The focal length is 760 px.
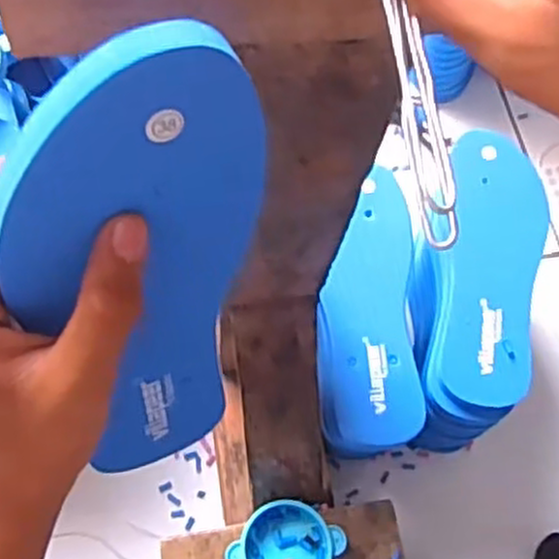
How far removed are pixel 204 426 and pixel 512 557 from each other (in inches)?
17.52

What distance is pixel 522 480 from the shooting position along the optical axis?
2.387 feet

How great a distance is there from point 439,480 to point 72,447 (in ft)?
1.742

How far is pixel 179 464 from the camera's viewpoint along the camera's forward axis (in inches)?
28.22

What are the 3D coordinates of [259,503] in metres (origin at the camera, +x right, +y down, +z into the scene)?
(-0.016, 0.181, 0.613)

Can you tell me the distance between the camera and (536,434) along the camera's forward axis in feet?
2.442

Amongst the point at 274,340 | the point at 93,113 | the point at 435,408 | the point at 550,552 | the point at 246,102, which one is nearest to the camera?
the point at 93,113

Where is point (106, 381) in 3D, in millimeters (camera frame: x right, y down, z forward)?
(-59, 35, 257)

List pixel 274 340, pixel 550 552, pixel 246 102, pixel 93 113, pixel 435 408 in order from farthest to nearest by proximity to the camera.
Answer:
pixel 550 552, pixel 435 408, pixel 274 340, pixel 246 102, pixel 93 113

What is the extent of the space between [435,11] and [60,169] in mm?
112

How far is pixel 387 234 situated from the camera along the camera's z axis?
646mm

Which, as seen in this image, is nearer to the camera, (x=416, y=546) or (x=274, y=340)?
(x=274, y=340)

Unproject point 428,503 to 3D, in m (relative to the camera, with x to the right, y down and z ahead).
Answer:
(0.141, 0.212, 0.716)

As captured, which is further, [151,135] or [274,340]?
[274,340]

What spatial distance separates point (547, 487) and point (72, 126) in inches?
25.62

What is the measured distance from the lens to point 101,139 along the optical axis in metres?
0.217

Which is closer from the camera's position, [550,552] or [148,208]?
[148,208]

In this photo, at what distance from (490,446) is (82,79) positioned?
62.7 centimetres

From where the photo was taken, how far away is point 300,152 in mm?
337

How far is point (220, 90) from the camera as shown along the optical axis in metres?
0.225

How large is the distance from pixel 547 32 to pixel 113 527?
637 mm

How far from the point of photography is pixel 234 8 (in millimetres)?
247

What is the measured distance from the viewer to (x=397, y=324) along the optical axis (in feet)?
2.031
